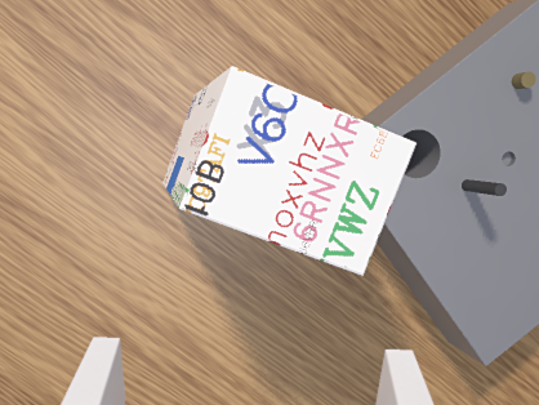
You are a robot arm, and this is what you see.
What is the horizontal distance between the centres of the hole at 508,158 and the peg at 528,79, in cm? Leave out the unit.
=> 3.6
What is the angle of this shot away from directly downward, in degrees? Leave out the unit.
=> 12
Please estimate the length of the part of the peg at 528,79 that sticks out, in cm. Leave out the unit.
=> 0.8
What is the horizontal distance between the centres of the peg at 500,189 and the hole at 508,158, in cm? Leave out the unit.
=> 2.4
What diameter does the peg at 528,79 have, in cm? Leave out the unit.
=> 0.7
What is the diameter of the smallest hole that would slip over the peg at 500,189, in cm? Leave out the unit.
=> 0.6
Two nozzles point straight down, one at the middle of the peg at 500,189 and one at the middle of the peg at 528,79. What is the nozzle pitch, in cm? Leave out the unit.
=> 5.4
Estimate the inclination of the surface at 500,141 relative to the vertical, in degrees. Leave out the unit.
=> 90
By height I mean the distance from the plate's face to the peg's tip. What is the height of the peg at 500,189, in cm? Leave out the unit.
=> 3.0
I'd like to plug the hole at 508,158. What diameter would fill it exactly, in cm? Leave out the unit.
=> 0.7
